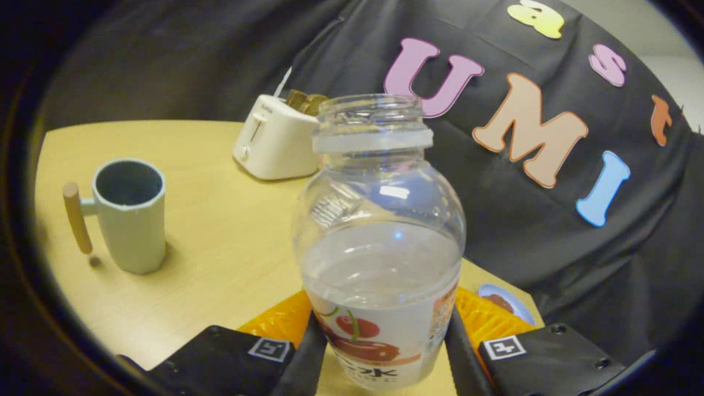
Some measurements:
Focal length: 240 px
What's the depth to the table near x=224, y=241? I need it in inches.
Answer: about 11.8 inches
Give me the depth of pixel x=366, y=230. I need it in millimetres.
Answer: about 74 millimetres
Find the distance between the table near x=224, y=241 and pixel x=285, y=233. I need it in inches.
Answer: about 4.1 inches
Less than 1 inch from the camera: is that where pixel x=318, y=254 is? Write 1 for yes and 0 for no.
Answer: 0
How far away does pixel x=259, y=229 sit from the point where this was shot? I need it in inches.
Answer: about 14.0 inches
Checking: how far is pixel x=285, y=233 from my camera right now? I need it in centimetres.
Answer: about 37.6 centimetres
